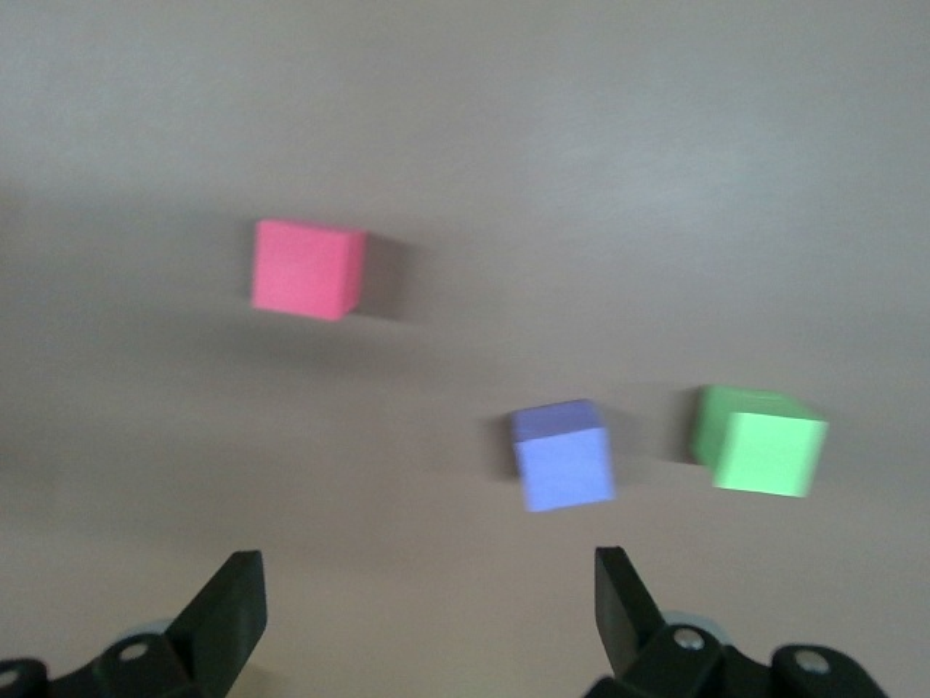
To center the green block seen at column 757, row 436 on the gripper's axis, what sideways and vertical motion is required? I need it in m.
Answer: 0.215 to the right and 0.026 down
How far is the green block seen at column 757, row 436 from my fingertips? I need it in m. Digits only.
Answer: 0.311
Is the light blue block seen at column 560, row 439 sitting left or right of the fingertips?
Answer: right
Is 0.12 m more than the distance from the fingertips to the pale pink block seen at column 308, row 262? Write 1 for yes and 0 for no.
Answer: 0
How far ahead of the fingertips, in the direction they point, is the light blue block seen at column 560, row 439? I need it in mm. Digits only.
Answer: 232
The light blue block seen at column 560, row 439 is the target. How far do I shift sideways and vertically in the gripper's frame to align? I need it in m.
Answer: 0.078 to the right and 0.030 down
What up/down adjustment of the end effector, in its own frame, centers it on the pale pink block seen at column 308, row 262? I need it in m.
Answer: 0.094 up
